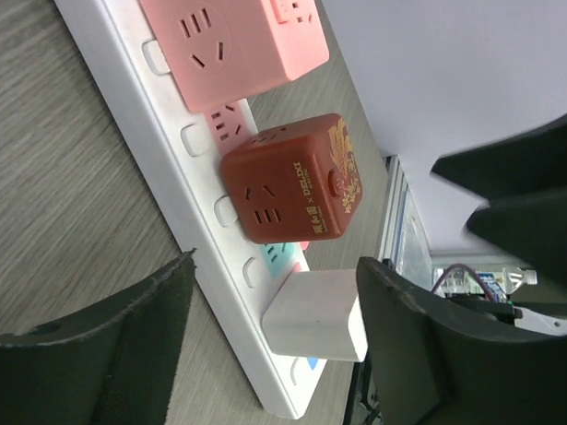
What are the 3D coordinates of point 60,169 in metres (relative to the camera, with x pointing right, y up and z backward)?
(-0.097, 0.019, -0.157)

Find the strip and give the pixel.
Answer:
(128,112)

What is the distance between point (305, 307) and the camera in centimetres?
21.0

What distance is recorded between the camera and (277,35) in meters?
0.15

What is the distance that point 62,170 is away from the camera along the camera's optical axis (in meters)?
0.16

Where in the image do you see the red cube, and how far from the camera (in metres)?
[289,181], 0.180 metres

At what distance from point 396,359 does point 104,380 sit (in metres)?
0.07

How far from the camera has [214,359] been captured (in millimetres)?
223

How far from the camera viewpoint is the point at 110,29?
159 millimetres

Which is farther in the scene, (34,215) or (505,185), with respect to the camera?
(505,185)

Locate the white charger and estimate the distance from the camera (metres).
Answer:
[314,314], 0.201 metres

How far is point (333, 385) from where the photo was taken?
0.36m

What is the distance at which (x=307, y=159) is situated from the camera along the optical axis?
17.1cm

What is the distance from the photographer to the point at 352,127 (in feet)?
1.55

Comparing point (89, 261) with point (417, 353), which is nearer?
point (417, 353)

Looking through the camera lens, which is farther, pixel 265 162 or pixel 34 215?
pixel 265 162

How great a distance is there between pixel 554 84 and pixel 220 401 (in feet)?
1.81

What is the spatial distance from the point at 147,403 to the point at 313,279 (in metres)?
0.15

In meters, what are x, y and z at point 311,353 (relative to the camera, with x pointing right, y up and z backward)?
(0.016, -0.082, -0.209)
